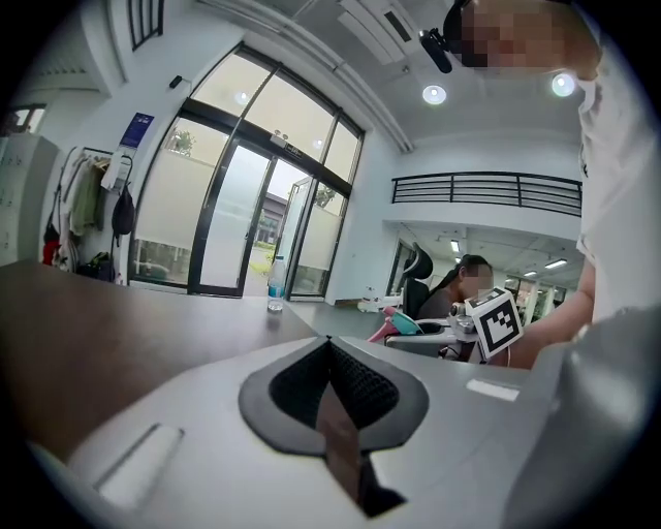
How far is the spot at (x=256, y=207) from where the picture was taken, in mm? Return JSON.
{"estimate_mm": 2200}

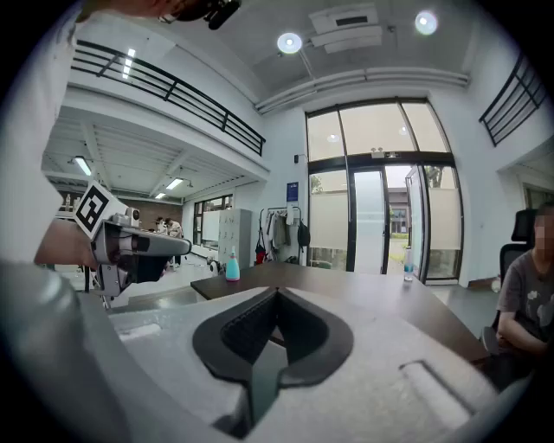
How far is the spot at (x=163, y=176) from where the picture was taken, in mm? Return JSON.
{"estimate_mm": 2796}

